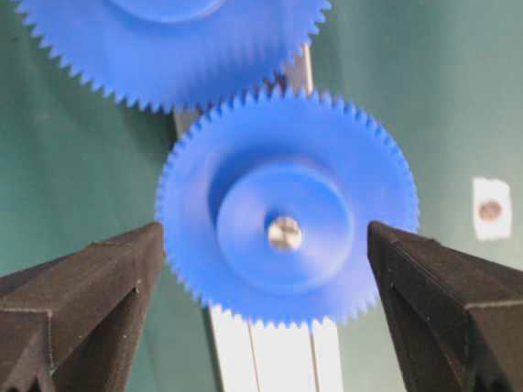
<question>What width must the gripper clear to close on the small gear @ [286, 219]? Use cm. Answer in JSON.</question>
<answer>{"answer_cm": 10.1}</answer>
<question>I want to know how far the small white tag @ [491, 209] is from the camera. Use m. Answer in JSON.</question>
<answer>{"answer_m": 0.295}</answer>
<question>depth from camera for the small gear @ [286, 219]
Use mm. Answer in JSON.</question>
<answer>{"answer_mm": 216}</answer>
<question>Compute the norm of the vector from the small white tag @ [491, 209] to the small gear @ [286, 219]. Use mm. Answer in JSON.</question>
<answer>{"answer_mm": 131}</answer>
